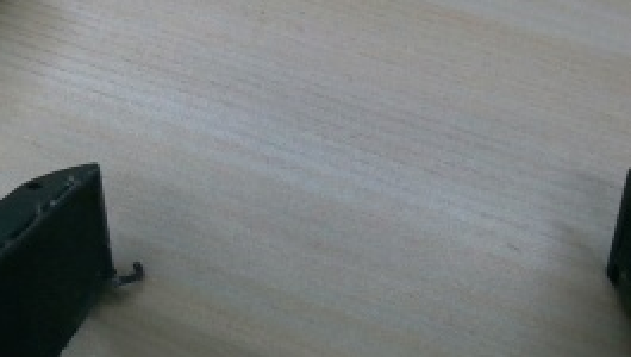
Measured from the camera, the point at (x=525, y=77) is 113 millimeters away.
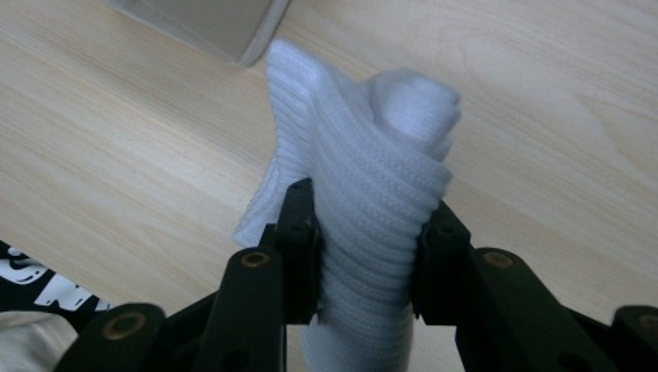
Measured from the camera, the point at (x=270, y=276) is 66 millimeters away.
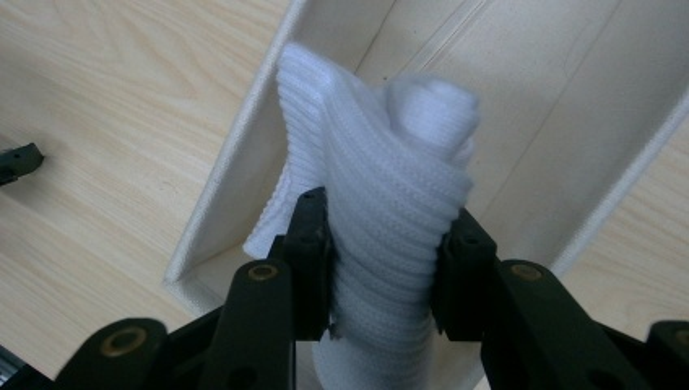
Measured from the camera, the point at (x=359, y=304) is 84 millimeters away.
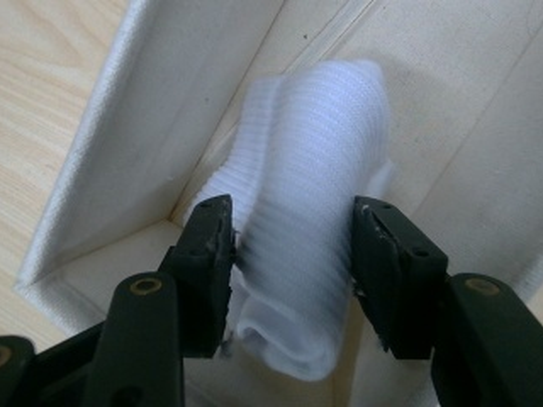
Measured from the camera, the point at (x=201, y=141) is 163 millimeters away.
